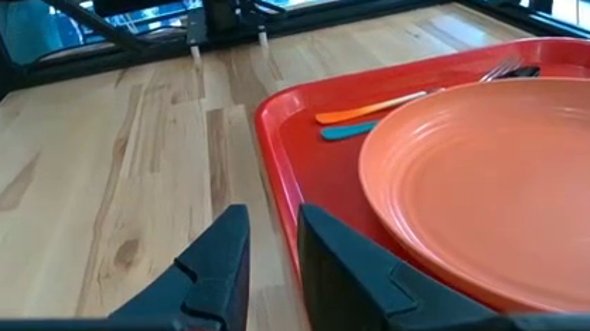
jaw tip to the teal handle near [340, 133] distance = 331 millimeters
